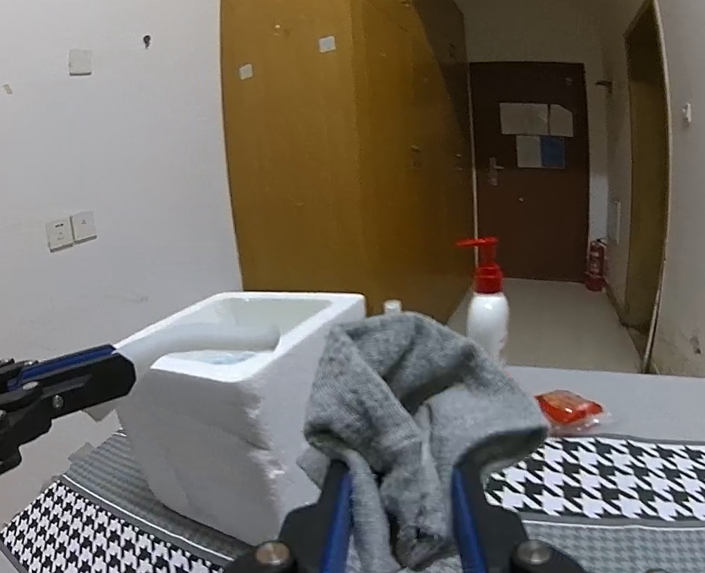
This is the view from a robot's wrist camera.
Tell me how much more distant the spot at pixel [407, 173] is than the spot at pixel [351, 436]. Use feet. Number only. 6
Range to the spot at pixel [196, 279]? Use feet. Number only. 5
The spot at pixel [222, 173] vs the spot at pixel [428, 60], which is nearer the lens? spot at pixel [222, 173]
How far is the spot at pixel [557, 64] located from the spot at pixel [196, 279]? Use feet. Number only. 11
